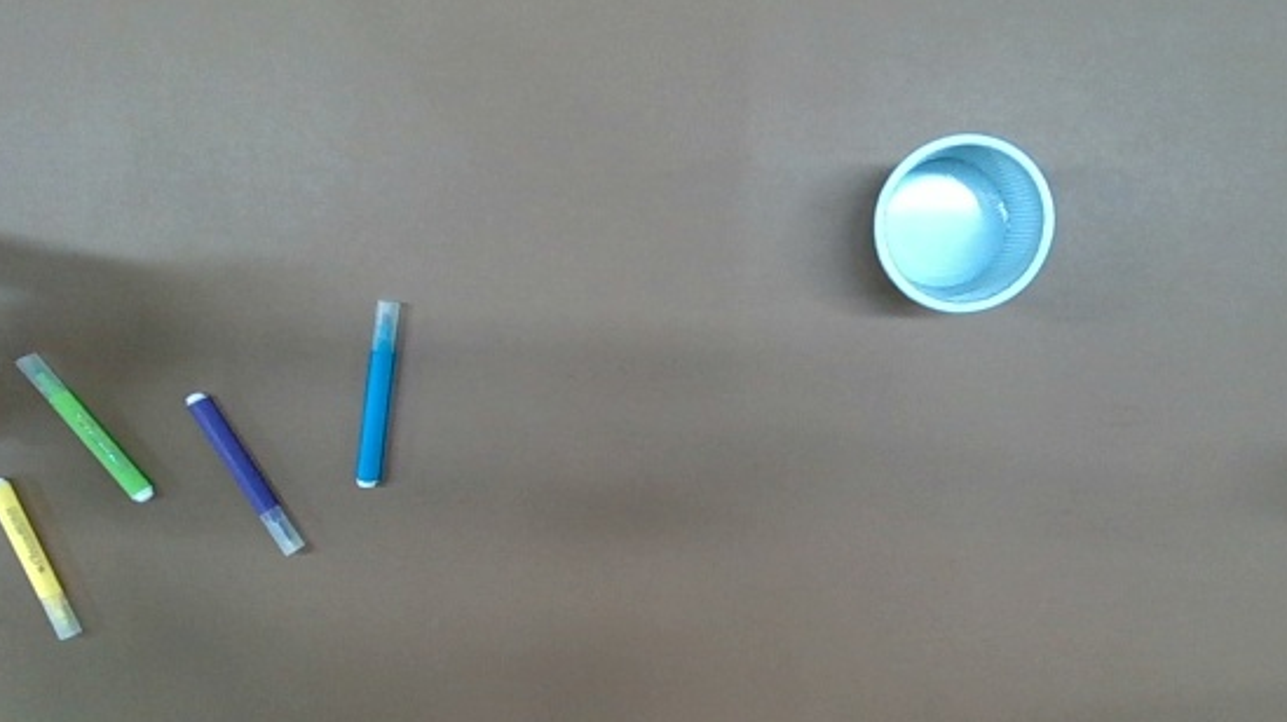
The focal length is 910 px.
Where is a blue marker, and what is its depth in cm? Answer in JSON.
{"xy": [223, 441], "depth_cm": 64.1}
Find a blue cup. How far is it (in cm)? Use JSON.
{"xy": [964, 221], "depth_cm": 54.6}
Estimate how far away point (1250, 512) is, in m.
0.566
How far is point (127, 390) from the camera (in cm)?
65.5
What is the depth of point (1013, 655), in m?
0.606
